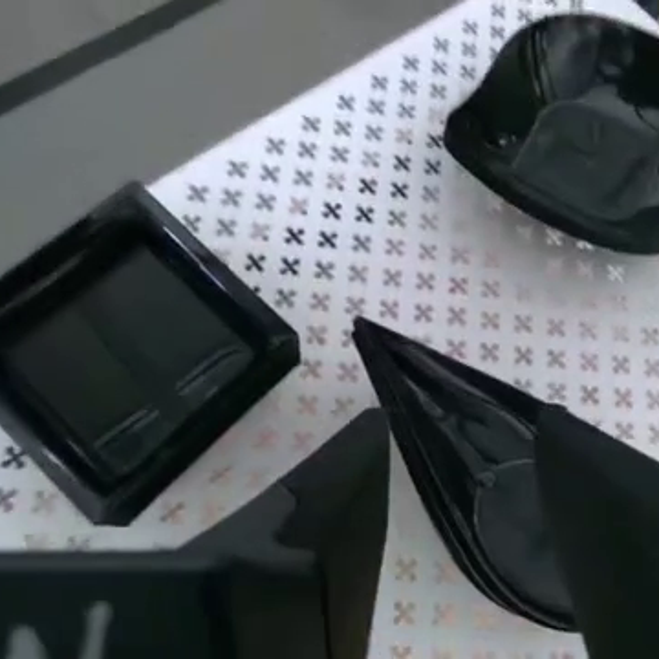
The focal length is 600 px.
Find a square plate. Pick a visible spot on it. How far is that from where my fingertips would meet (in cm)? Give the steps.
Where the fingertips would meet: at (467, 439), depth ≈ 11.0 cm
Square plate: at (116, 357), depth ≈ 15.1 cm
Forward = object depth − fingertip depth = 15.1 − 11.0 = 4.1 cm
Right of the fingertips ≈ -8.6 cm
Down from the fingertips ≈ -1.3 cm
Total distance = √(forward² + right² + down²) = √(4.1² + (-8.6)² + (-1.3)²) = 9.6 cm
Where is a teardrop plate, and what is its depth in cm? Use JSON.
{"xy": [475, 476], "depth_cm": 14.2}
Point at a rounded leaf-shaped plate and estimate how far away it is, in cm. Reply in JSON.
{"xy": [610, 119], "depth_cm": 19.8}
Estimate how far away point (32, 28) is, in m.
1.225
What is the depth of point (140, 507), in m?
0.142
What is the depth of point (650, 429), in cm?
18.8
